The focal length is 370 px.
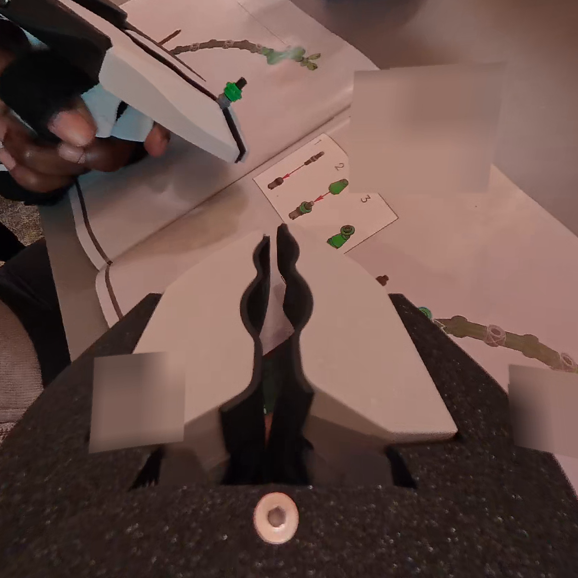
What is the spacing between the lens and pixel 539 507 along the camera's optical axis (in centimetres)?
5.8

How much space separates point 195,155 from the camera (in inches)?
7.65

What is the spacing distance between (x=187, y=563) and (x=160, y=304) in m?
0.06

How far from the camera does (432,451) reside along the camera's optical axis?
0.06 metres

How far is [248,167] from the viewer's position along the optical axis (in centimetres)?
18.4

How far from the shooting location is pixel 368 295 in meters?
0.10

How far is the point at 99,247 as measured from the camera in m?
0.19

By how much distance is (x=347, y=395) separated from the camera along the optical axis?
0.235ft

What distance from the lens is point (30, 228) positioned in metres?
1.16

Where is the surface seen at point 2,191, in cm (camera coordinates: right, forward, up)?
(-15.1, 18.8, 5.3)

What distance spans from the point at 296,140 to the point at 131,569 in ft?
0.58

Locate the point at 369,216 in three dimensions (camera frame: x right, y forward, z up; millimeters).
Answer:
(35, 161, 33)

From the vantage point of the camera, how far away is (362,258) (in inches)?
6.15

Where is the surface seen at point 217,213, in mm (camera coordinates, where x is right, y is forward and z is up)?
(-35, 179, 39)
